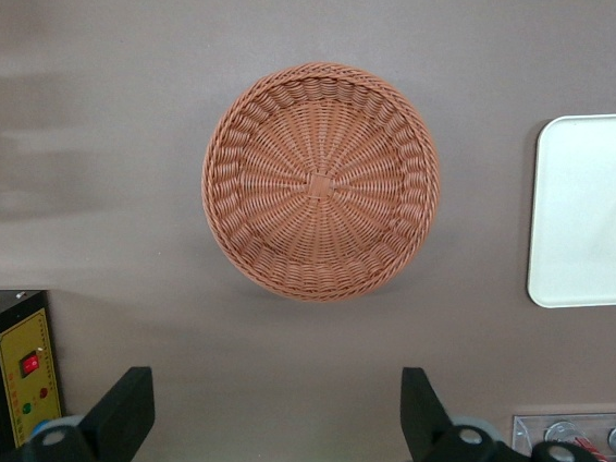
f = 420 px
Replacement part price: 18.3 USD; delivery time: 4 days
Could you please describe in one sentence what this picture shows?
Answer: A round woven basket sits on a plain grey surface, with part of a white tray to the right, a black and yellow box with a red switch at the lower left, part of a clear container at the lower right, and two dark gripper fingers at the bottom edge.
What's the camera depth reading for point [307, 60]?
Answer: 54.1 cm.
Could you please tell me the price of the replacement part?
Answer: 18.3 USD
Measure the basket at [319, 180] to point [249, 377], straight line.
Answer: 31.1 cm.
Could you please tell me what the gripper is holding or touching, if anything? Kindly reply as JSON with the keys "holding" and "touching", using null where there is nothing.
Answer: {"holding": null, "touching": null}
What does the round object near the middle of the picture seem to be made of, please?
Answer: Woven wicker or a similar material
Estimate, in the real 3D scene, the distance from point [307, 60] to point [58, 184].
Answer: 37.4 cm.
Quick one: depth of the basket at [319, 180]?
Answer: 56.3 cm.
